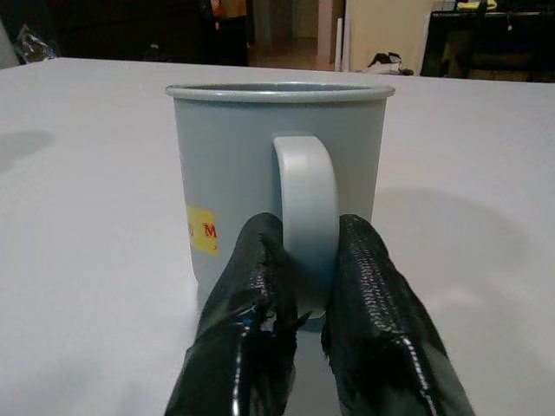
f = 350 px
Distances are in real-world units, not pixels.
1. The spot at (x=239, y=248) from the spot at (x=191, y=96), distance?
61 mm.
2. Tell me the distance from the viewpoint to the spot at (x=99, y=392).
116 mm.
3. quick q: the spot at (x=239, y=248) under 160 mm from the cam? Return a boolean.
True
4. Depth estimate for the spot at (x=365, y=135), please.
118 mm.
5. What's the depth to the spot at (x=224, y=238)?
130 mm.
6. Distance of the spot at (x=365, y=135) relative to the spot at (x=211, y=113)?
51 mm.
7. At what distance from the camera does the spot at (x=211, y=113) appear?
111 mm.
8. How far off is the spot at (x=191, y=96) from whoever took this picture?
113 mm.
